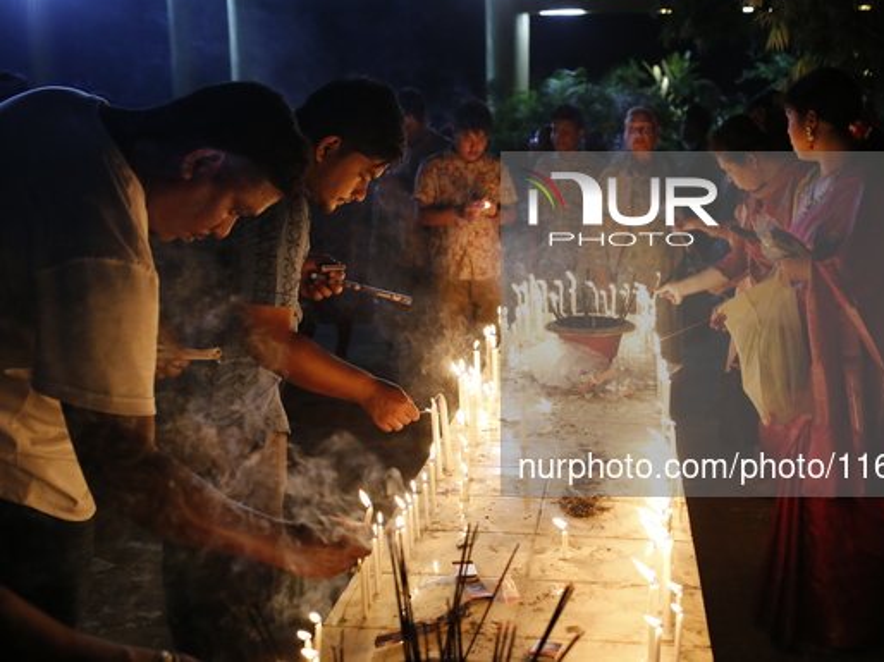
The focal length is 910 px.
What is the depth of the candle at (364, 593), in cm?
247.3
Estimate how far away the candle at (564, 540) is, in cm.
283.2
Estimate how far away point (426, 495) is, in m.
3.08
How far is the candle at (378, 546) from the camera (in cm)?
264.6
